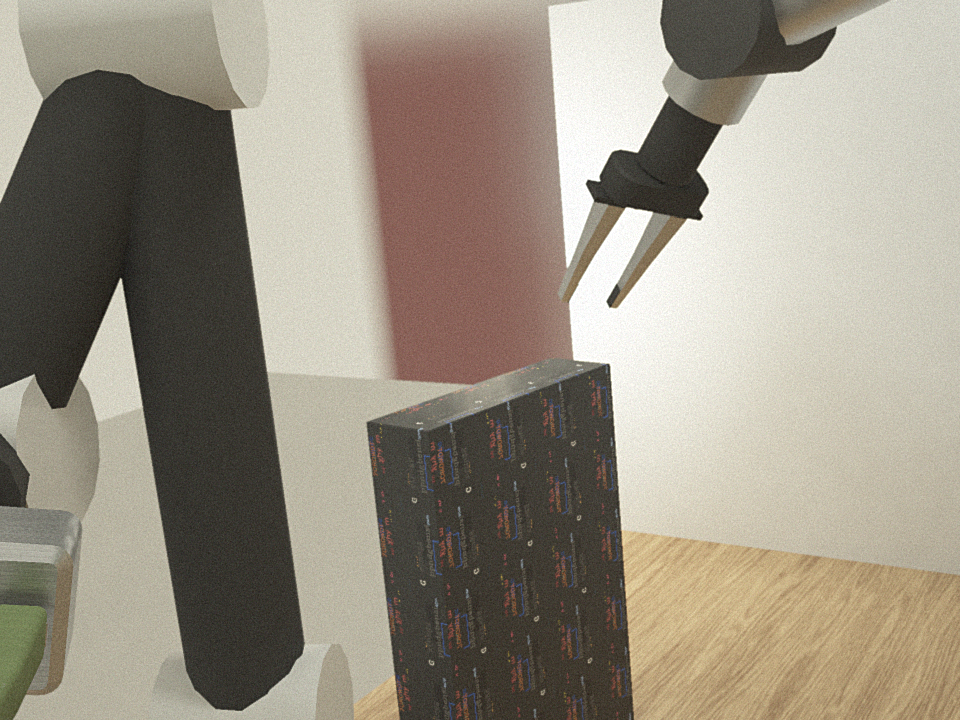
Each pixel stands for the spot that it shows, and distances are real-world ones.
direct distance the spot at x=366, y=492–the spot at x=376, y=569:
0.80 m
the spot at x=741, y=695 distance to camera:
0.96 m
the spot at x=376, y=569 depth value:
3.74 m
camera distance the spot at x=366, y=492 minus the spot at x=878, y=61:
3.44 m
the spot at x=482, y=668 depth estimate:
0.78 m
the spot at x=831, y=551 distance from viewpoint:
1.22 m
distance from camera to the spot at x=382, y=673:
3.04 m
